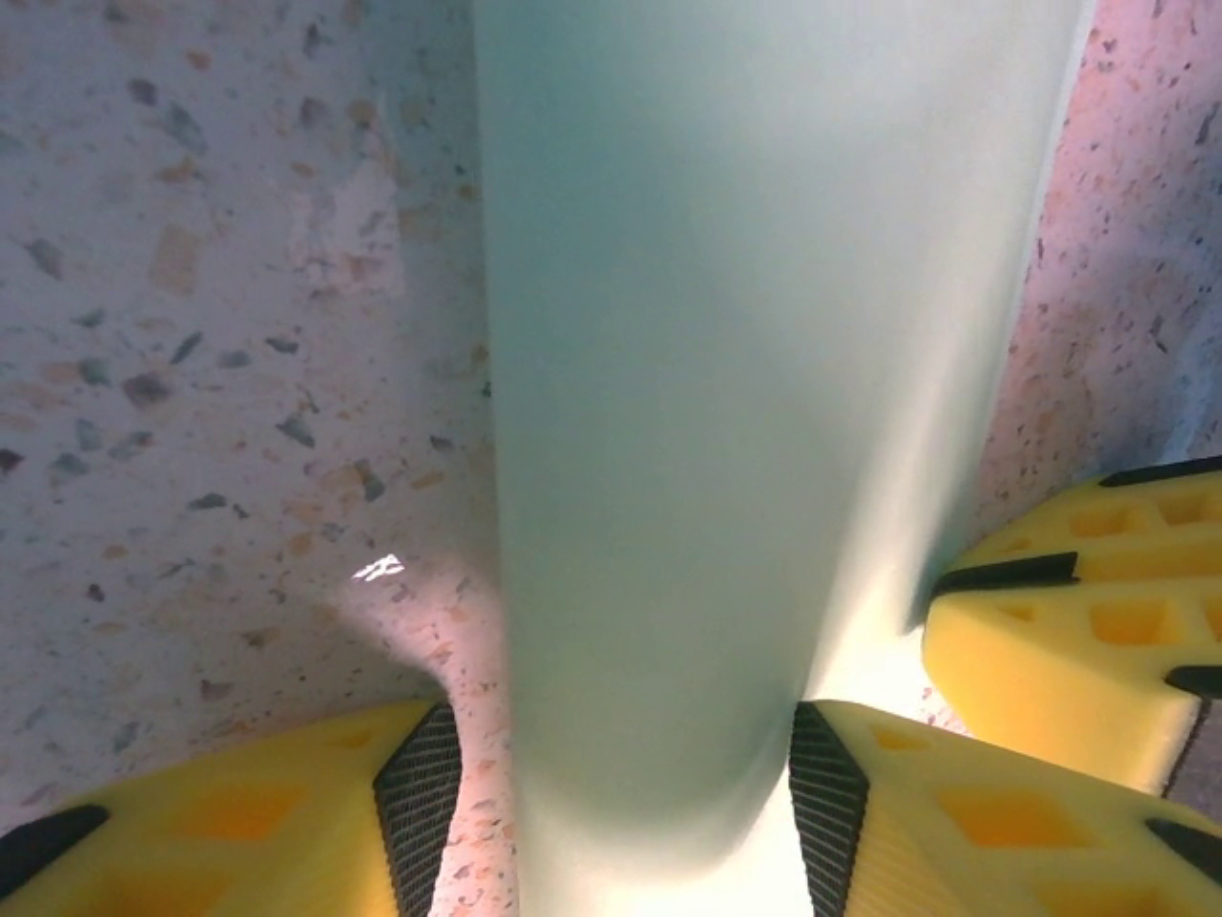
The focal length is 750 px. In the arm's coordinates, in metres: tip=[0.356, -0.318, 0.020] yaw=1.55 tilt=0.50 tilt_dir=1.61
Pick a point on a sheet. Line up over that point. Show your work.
Sheet: pixel (745, 383)
Going straight down, the gripper lands at: (598, 698)
Error right in the picture: about 0.020 m
Error up in the picture: about 0.040 m
Picture right, in the arm's axes = (cos(yaw), sin(yaw)) = (cos(1.55), sin(1.55)) = (0.021, 1.000)
Picture up, in the arm's axes = (-sin(yaw), cos(yaw)) = (-1.000, 0.021)
Move = error right * picture right + error up * picture up = 0.020 * (0.021, 1.000) + 0.040 * (-1.000, 0.021) = (-0.040, 0.021) m
New position = tip + move = (0.356, -0.318) + (-0.040, 0.021) = (0.316, -0.297) m
Distance to move = sqrt((-0.040)^2 + 0.021^2) = 0.045 m
Already lined up (within 0.02 m)? 0.045 >= 0.02, so no
